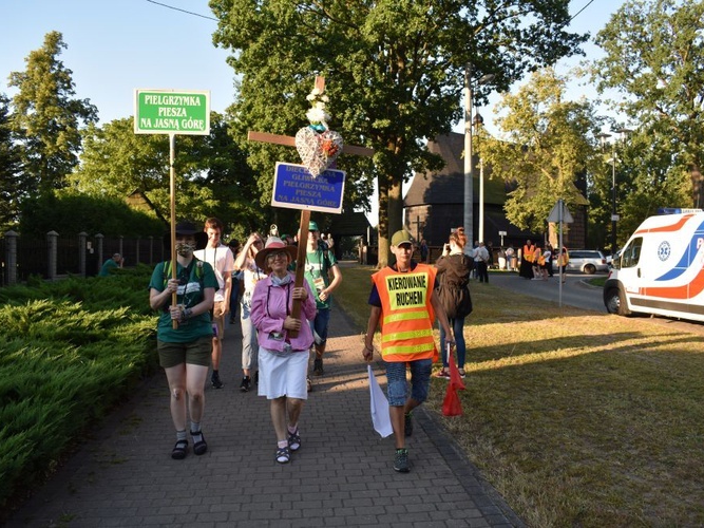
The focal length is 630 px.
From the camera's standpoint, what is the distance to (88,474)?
4773 mm

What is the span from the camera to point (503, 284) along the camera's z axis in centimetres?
2806

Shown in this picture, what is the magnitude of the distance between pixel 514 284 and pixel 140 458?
24741mm

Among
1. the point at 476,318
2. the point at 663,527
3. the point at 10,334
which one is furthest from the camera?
the point at 476,318

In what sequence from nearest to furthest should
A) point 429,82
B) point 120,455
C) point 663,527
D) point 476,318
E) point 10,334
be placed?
point 663,527 < point 120,455 < point 10,334 < point 476,318 < point 429,82

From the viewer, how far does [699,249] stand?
12.8 metres

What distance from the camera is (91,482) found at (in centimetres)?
463

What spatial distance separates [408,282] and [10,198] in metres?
58.6

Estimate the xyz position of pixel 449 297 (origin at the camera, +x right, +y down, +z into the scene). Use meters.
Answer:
(1.19, 0.41, 7.82)

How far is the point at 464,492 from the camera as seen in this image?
14.4 feet

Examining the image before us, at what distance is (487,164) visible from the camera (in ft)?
137

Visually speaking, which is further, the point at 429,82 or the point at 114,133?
the point at 114,133

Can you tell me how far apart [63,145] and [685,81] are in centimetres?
4369

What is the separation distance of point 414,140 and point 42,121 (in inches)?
1458

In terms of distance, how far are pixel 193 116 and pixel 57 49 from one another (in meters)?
52.2

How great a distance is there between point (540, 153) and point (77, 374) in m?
37.4

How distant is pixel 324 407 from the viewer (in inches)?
268

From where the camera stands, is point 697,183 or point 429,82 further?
point 697,183

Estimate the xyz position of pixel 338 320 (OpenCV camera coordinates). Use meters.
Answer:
(-0.32, 1.33, 14.88)

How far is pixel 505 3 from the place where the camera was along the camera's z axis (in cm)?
2444

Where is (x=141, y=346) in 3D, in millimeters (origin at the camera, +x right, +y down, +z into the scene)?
(-2375, 937, 7131)

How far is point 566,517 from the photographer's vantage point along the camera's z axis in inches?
154

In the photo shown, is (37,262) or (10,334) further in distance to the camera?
(37,262)
